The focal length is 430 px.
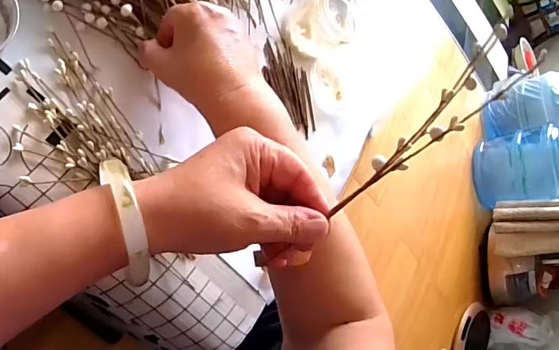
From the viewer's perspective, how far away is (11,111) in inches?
11.77

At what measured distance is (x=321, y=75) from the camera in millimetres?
516

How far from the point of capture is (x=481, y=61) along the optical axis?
184.7cm

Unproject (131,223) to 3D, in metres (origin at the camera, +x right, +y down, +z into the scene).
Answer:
(-0.078, 0.026, 0.219)

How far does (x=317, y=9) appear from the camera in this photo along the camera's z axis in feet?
1.477

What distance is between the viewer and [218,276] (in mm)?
407

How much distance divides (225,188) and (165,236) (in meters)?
0.042

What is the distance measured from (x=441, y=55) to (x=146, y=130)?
138.6 centimetres

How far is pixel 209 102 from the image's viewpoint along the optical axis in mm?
313

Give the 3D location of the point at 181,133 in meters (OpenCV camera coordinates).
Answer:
(-0.091, -0.039, 0.393)

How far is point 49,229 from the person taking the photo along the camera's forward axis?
203mm

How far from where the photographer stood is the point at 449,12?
176.2 centimetres

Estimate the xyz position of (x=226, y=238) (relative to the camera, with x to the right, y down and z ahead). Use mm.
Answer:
(-28, 34, 237)

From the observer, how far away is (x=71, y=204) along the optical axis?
21.6cm
